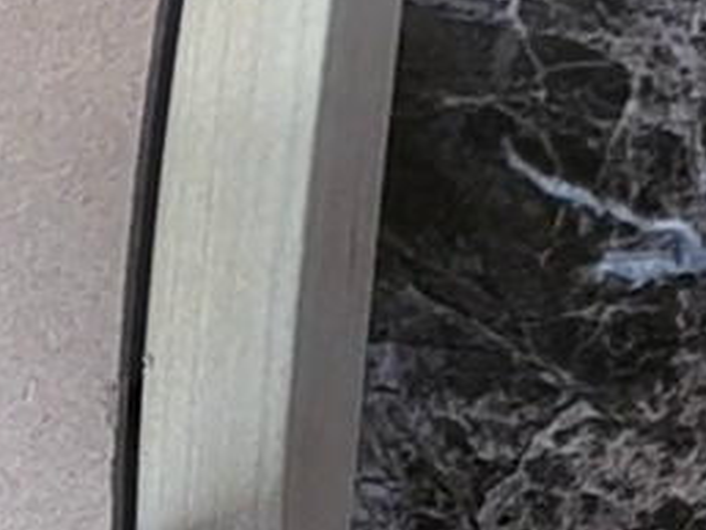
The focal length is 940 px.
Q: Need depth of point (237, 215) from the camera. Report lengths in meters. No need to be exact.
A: 0.11m or so.
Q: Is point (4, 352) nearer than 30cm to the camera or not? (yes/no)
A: yes
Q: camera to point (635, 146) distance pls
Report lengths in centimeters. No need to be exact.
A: Point (635, 146) sits about 11cm away.
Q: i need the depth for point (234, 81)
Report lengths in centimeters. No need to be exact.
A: 11cm from the camera.
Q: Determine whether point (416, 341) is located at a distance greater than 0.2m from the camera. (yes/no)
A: no
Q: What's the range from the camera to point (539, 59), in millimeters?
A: Roughly 114mm from the viewpoint.
